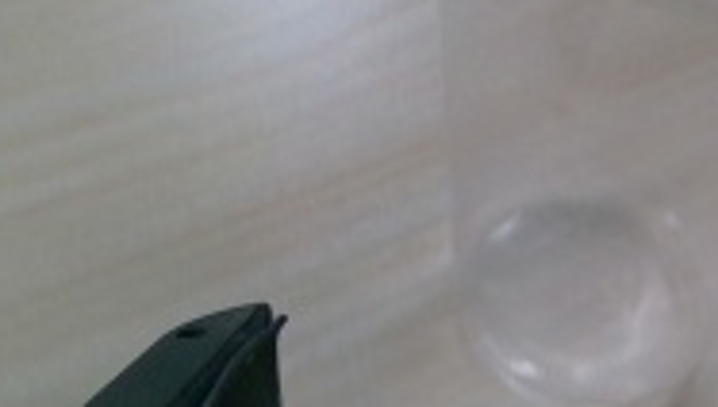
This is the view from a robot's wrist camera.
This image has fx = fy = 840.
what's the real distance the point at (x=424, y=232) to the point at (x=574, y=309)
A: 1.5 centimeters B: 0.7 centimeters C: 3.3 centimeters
C
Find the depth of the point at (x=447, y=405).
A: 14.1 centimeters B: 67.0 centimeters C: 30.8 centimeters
A
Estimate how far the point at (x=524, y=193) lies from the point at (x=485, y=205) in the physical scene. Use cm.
0.9 centimeters.
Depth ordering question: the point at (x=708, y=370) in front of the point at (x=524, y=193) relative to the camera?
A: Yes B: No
A
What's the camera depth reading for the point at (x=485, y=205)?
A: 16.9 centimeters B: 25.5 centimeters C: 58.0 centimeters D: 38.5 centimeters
A
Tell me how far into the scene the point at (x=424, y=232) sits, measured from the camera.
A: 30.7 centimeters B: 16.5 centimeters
B
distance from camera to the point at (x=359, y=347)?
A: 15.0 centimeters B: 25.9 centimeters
A
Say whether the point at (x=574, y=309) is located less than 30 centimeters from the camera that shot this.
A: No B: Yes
B
